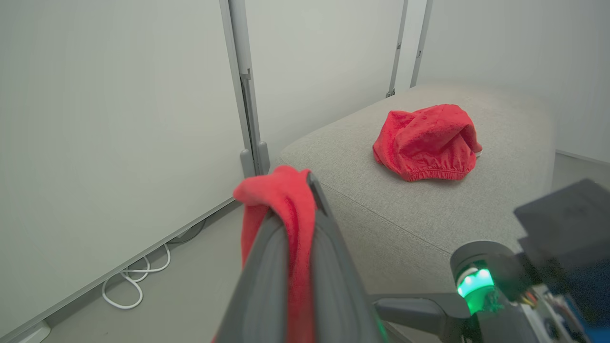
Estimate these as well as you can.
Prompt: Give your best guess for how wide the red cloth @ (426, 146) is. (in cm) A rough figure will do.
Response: 13

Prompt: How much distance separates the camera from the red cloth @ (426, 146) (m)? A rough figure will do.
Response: 0.42

